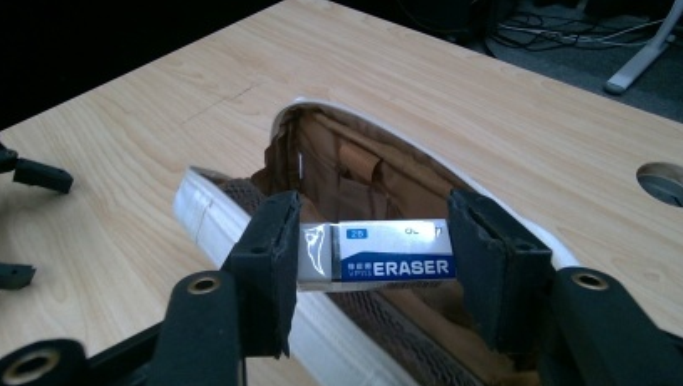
Quick sanity check: point (213, 216) more than 0.093 m out from the camera? Yes.
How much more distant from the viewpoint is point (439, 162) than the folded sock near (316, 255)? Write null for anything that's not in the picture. null
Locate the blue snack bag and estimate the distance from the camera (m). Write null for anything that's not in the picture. null
